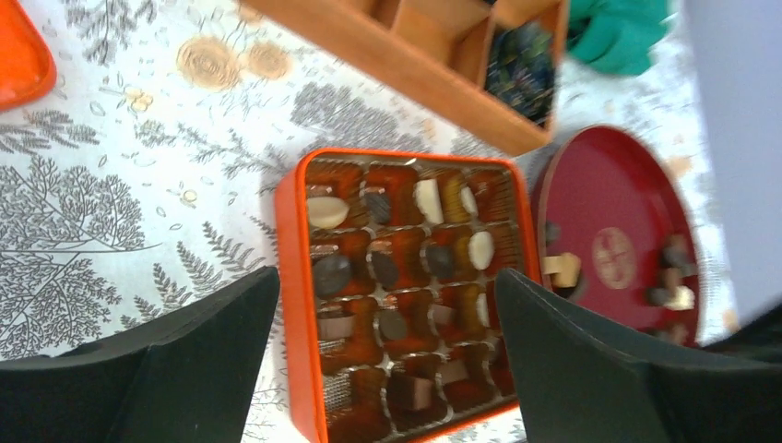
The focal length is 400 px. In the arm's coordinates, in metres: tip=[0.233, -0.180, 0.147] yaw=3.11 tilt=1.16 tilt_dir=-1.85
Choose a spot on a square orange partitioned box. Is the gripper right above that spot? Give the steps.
Square orange partitioned box: at (406, 225)
Where the gripper would land: (314, 287)
Gap right in the picture ≈ 0.078 m
Gap up in the picture ≈ 0.051 m
Picture right, in the arm's axes = (cos(yaw), sin(yaw)) = (cos(3.11), sin(3.11)) = (-1.000, 0.032)
Picture up, in the arm's axes = (-sin(yaw), cos(yaw)) = (-0.032, -1.000)
Move = gap right × picture right + gap up × picture up = 0.078 × (-1.000, 0.032) + 0.051 × (-0.032, -1.000) = (-0.080, -0.049) m
Goal = tip + move = (0.233, -0.180) + (-0.080, -0.049) = (0.153, -0.229) m
Length of the move = √((-0.080)² + (-0.049)²) = 0.094 m
Lined up (within 0.02 m)? 0.094 ≥ 0.02, so no
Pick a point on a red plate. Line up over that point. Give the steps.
Red plate: at (604, 194)
Where the gripper would land: (314, 287)
Gap right in the picture ≈ 0.363 m
Gap up in the picture ≈ 0.125 m
Picture right, in the arm's axes = (cos(yaw), sin(yaw)) = (cos(3.11), sin(3.11)) = (-1.000, 0.032)
Picture up, in the arm's axes = (-sin(yaw), cos(yaw)) = (-0.032, -1.000)
Move = gap right × picture right + gap up × picture up = 0.363 × (-1.000, 0.032) + 0.125 × (-0.032, -1.000) = (-0.367, -0.113) m
Goal = tip + move = (0.233, -0.180) + (-0.367, -0.113) = (-0.134, -0.293) m
Length of the move = √((-0.367)² + (-0.113)²) = 0.384 m
Already lined up (within 0.02 m)? 0.384 ≥ 0.02, so no
